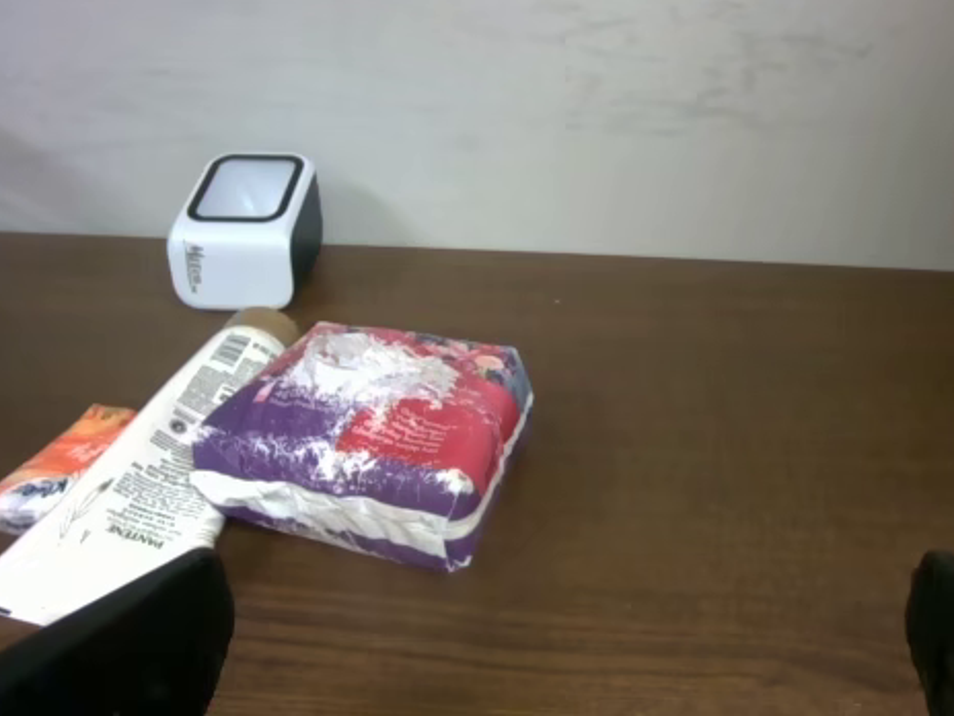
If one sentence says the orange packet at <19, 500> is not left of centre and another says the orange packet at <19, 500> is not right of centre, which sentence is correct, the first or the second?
The second.
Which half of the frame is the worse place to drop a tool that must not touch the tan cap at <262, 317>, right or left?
Left.
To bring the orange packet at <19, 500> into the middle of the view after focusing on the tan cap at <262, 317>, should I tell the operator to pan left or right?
Left.
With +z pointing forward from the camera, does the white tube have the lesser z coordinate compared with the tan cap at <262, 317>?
Yes.
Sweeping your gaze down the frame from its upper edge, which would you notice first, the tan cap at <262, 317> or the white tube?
The tan cap.
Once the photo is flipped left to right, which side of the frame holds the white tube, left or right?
Right.
